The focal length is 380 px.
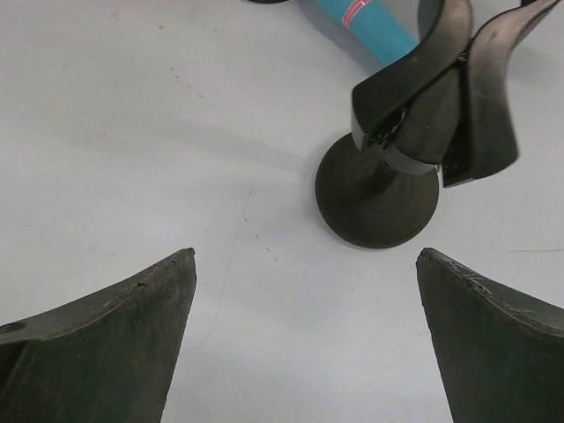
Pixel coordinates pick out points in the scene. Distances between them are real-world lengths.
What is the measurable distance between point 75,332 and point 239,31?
36.3 cm

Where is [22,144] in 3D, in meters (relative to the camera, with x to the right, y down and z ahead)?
(-0.252, -0.066, 0.387)

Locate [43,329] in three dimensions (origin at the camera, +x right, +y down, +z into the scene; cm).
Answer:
(-4.6, 2.3, 7.6)

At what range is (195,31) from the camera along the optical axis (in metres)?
0.38

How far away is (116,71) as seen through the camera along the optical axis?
15.21 inches

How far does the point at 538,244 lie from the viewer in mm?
318

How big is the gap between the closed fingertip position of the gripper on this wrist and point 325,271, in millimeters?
192

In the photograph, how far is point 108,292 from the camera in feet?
0.34

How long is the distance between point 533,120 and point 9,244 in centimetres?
50.4

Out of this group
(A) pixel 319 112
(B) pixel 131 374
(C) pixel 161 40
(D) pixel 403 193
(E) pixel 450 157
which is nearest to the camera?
(B) pixel 131 374

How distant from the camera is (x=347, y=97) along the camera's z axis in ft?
1.17

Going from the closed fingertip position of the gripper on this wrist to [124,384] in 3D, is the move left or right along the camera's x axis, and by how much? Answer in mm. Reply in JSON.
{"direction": "left", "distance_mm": 48}

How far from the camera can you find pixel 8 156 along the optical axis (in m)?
0.39

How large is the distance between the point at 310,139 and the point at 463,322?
27.1cm

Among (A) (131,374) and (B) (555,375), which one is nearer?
(B) (555,375)

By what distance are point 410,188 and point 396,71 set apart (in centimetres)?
22.8

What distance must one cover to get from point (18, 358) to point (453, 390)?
108mm

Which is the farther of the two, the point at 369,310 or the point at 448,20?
the point at 369,310

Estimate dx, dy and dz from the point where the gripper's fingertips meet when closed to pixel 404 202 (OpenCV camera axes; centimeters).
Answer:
(9.8, -2.7, 17.6)

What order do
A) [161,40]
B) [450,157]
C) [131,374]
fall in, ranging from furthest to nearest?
[161,40] → [450,157] → [131,374]

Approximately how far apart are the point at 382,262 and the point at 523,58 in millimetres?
237

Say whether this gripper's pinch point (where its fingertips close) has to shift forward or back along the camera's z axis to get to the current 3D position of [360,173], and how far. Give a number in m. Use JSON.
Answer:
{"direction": "forward", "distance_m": 0.184}

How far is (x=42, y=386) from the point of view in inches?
2.64

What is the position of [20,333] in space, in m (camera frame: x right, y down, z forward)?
(-0.048, 0.023, 0.073)

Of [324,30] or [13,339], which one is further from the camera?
[324,30]

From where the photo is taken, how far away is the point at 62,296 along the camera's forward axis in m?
0.36

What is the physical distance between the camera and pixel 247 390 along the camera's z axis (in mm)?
329
